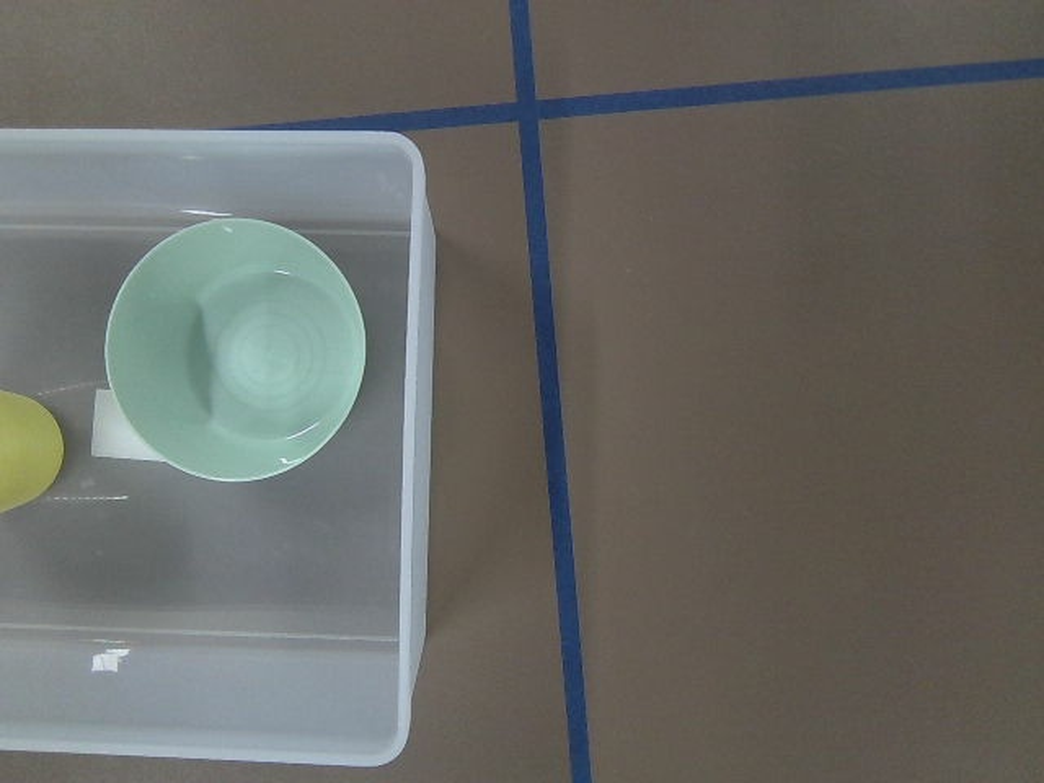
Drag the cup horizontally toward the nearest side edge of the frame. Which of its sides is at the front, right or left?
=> Left.
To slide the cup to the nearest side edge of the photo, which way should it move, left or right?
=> Left.
